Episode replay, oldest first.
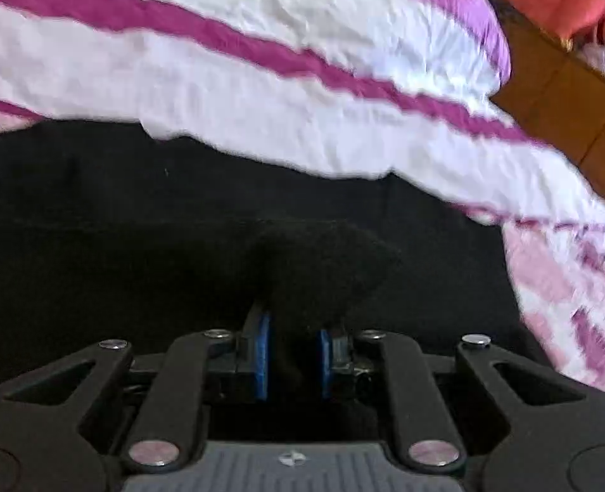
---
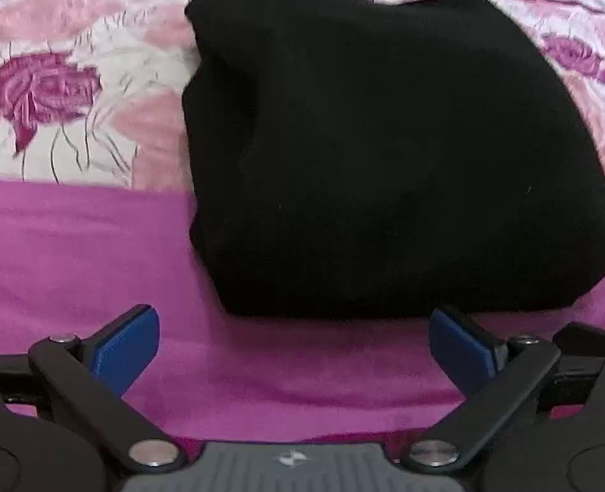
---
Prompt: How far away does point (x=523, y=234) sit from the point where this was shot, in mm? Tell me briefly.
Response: Roughly 170 millimeters.

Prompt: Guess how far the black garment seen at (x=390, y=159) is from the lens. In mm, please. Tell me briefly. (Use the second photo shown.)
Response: About 177 millimeters.

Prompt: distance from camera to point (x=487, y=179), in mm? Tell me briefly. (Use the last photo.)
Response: Roughly 179 millimeters from the viewpoint.

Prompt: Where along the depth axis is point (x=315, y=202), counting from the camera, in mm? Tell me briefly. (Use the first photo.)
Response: 378 millimeters or so.

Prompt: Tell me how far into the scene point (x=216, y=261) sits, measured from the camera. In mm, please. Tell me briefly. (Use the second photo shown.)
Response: 161 millimeters from the camera.

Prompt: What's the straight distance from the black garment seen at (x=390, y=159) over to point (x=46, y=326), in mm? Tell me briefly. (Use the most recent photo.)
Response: Close to 155 millimeters.

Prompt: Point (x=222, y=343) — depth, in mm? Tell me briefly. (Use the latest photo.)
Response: Depth: 183 millimeters.

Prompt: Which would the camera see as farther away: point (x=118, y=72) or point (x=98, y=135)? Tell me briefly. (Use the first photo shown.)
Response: Point (x=118, y=72).

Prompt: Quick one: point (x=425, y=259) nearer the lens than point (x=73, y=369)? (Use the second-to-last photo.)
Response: no

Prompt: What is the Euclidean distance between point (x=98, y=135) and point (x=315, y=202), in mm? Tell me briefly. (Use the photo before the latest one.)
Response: My estimate is 174 millimeters.

